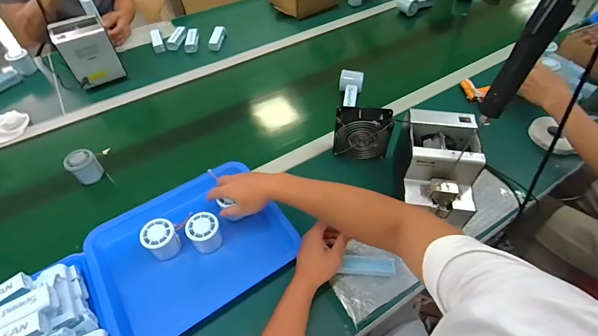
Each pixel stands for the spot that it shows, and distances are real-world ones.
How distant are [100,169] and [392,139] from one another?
661 mm

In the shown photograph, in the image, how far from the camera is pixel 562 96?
80.6 centimetres

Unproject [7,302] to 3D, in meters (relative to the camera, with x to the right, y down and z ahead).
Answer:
(-0.411, 0.190, 0.461)

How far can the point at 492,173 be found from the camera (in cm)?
68.0

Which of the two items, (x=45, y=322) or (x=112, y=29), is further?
(x=112, y=29)

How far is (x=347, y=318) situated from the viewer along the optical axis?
1.778 feet

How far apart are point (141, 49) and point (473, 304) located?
1100 mm

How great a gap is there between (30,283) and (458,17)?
5.819 feet

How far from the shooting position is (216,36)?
3.516ft

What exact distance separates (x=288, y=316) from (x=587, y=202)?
1.02 m

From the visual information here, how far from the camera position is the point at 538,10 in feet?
1.41

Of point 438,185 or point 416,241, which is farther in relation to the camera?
point 438,185

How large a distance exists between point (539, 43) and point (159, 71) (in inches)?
39.46

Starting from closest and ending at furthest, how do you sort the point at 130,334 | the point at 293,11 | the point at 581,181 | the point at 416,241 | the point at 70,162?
the point at 416,241
the point at 130,334
the point at 70,162
the point at 581,181
the point at 293,11

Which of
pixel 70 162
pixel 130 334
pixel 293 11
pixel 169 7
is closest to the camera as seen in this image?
pixel 130 334

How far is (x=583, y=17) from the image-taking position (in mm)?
1130

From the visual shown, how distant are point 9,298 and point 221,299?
0.30 m

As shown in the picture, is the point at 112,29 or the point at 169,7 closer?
the point at 112,29

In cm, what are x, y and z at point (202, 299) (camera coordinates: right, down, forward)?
(-17.2, 23.5, 58.6)

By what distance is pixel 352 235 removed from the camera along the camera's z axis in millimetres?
503

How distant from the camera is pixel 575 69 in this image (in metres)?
0.81

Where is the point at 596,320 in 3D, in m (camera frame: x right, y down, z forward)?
(0.207, 0.106, 0.227)

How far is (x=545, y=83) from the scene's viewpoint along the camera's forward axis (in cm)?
82.1
